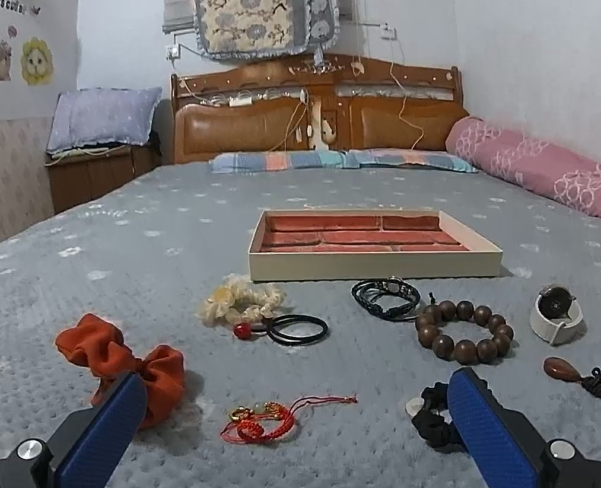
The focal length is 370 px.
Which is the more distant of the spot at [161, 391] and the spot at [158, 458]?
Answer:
The spot at [161, 391] is the farther one.
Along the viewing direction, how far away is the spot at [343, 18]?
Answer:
Its depth is about 193.3 centimeters.
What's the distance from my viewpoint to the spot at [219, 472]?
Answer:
Depth: 17.1 centimeters.
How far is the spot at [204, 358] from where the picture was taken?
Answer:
I'd say 28.6 centimeters.
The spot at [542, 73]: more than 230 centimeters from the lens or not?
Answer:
No
